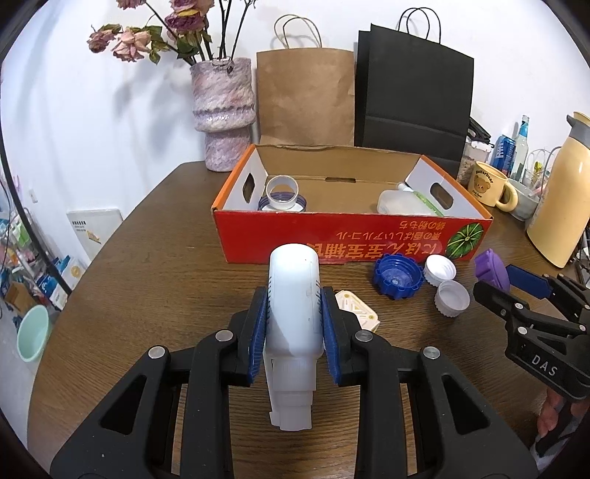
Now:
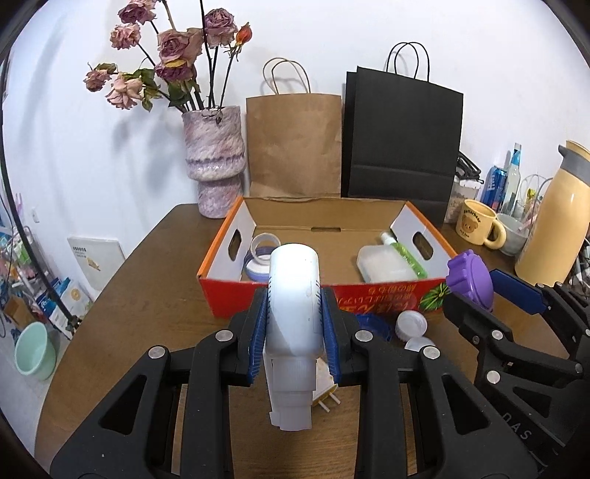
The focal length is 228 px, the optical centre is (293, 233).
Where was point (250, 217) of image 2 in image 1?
[261, 166]
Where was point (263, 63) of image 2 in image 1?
[274, 20]
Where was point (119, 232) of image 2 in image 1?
[119, 198]
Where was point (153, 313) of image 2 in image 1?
[156, 263]
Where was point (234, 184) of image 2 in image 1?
[244, 135]
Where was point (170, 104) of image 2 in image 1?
[179, 56]
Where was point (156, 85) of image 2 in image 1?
[164, 41]
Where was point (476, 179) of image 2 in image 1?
[487, 142]
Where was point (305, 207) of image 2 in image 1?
[320, 156]
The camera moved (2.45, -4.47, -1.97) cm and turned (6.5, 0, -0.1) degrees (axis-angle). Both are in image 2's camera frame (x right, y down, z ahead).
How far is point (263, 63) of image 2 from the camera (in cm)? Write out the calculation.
Same point in image 1: (274, 20)
Lens distortion: too large to triangulate
Depth ≈ 39.8 cm
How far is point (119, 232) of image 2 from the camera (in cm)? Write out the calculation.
Same point in image 1: (119, 198)
Lens distortion: too large to triangulate
Depth ≈ 64.1 cm
